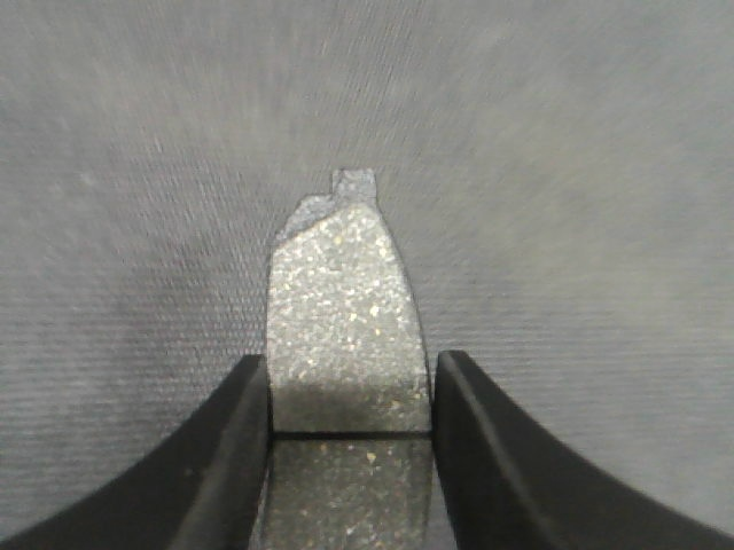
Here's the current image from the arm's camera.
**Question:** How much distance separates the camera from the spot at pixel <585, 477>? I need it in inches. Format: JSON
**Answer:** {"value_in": 2.9}

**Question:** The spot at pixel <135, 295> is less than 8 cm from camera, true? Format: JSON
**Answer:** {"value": false}

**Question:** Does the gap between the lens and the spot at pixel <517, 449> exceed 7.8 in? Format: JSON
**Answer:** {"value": false}

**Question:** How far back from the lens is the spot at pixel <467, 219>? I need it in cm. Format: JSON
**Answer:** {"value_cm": 19.5}

